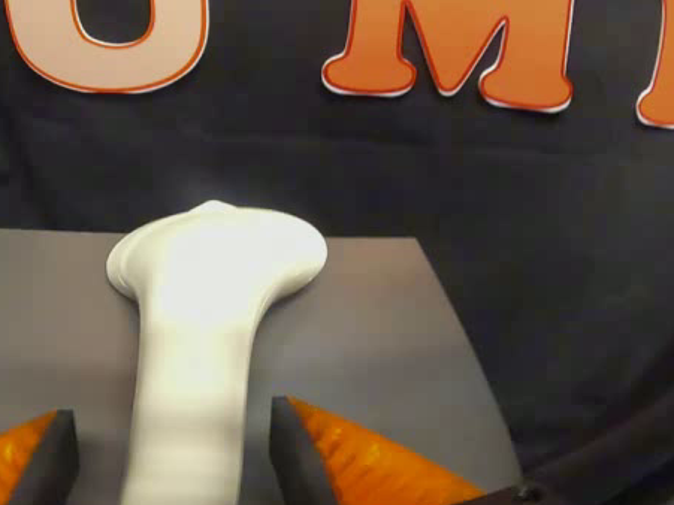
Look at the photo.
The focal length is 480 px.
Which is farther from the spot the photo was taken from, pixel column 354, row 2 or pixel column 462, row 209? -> Pixel column 462, row 209 is farther.
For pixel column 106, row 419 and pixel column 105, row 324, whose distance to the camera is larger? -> That's pixel column 105, row 324.
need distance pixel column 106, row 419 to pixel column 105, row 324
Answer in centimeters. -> About 6.2 cm apart.
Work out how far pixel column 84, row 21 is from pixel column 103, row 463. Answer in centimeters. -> roughly 62.5 cm
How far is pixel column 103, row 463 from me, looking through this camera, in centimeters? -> 14.3 cm or so.
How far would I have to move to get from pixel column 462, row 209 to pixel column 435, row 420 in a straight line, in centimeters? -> Somewhere around 50.3 cm.
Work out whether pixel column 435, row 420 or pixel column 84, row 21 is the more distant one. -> Pixel column 84, row 21 is further away.
